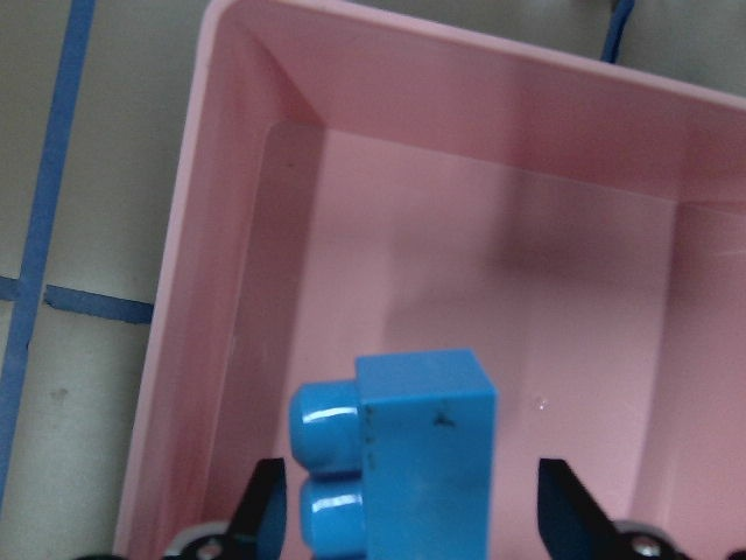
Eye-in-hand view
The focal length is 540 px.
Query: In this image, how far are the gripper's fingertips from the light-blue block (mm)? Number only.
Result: 12
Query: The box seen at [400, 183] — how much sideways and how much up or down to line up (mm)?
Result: left by 1, up by 94
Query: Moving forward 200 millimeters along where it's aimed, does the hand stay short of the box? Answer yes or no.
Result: No.
